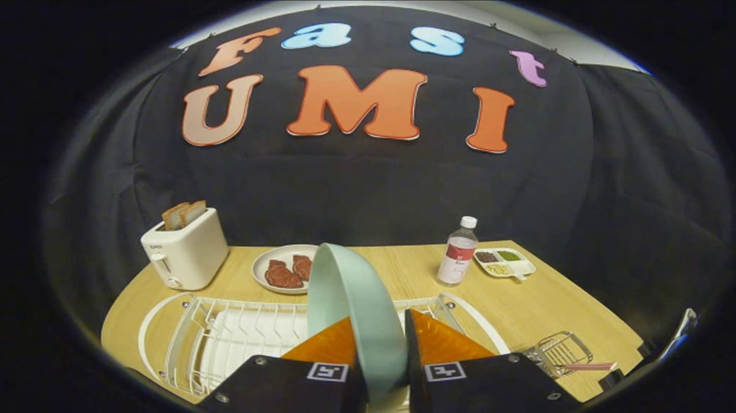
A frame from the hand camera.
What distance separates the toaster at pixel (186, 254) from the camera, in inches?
The depth is 13.5in.

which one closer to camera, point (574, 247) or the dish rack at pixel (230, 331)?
Should be the dish rack at pixel (230, 331).

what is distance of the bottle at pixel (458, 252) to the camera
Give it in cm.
Its depth is about 41.3cm.

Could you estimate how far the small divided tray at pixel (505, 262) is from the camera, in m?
It's 0.522m away.

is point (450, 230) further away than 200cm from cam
no

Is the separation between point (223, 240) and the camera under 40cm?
no

